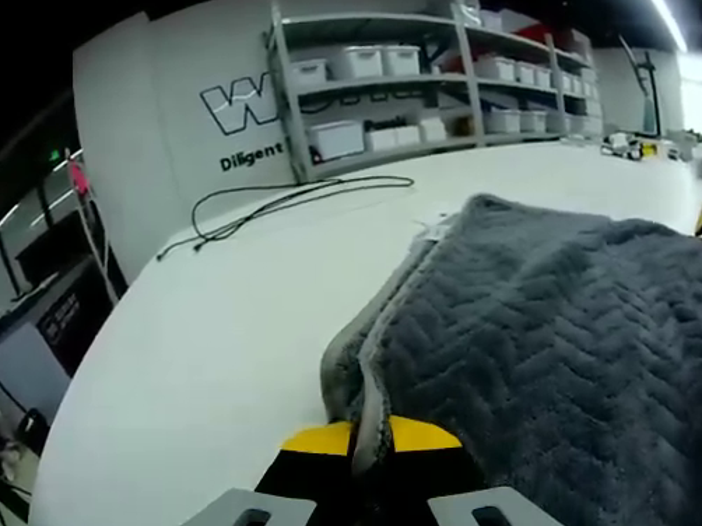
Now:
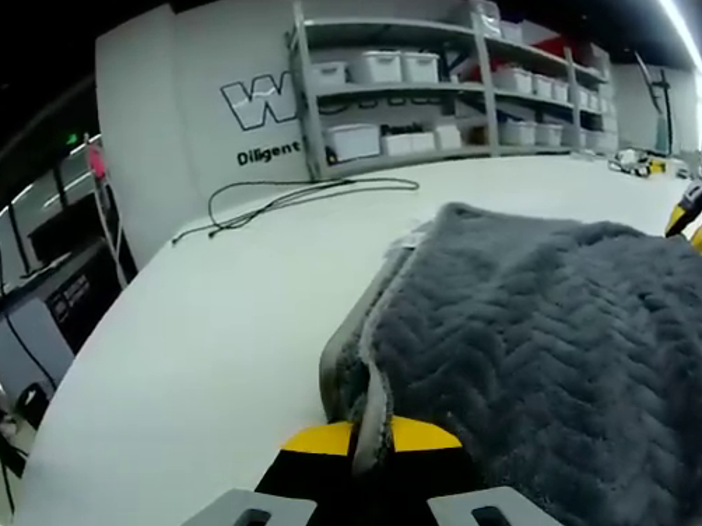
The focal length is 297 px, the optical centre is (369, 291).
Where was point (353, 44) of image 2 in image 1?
[332, 40]
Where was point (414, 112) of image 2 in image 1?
[397, 106]
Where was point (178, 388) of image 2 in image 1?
[169, 442]
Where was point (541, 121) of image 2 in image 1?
[525, 108]
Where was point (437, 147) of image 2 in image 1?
[421, 140]
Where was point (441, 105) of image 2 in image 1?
[423, 98]
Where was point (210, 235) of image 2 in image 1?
[196, 248]
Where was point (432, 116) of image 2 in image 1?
[416, 109]
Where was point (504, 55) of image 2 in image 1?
[484, 44]
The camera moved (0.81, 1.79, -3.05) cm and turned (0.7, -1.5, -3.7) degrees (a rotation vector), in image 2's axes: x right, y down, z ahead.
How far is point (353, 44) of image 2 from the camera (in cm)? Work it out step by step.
In image 1: (332, 40)
Lens distortion: too large to triangulate
Estimated depth ≈ 194.3 cm
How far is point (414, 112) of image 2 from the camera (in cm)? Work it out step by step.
In image 1: (397, 106)
Lens distortion: too large to triangulate
Estimated depth ≈ 247.5 cm
